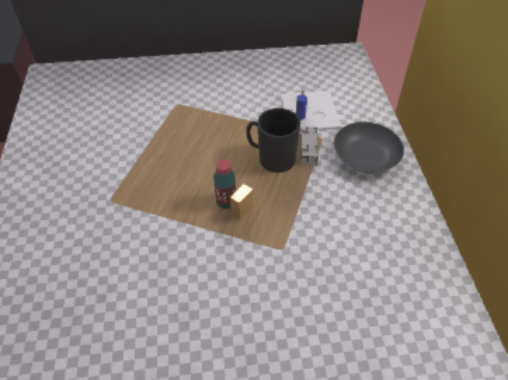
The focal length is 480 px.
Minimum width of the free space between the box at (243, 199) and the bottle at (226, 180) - 1.2 cm
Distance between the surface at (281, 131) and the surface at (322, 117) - 15.5 cm
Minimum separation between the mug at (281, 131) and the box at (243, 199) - 10.1 cm
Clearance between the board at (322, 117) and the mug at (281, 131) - 5.0 cm
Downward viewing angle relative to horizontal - 51°
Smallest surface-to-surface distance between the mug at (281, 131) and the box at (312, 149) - 1.1 cm
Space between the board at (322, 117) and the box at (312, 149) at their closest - 1.4 cm
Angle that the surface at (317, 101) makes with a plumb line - 90°
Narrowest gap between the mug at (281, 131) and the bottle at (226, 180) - 9.8 cm
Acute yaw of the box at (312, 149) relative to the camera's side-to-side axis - 87°
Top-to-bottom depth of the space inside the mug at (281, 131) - 11.4 cm
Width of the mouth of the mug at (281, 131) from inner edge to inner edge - 8.5 cm
